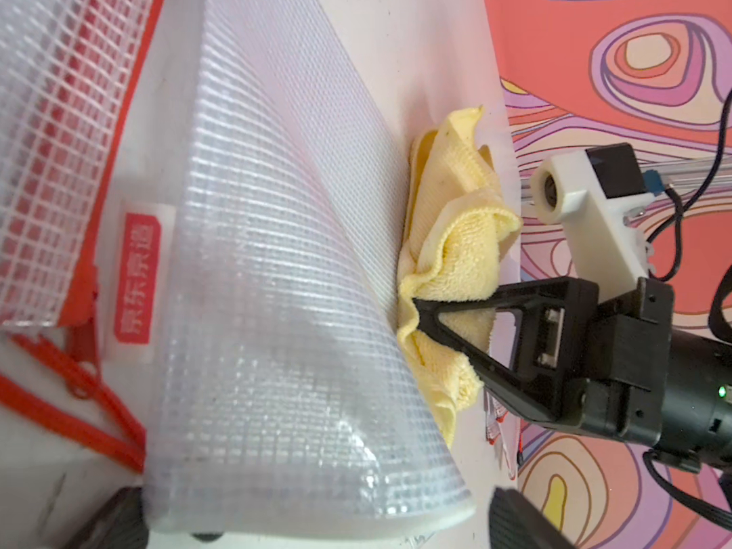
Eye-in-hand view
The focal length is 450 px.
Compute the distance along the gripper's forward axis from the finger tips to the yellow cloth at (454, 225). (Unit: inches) Around 5.3 in
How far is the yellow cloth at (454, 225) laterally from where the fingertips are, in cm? Right by 6.6 cm
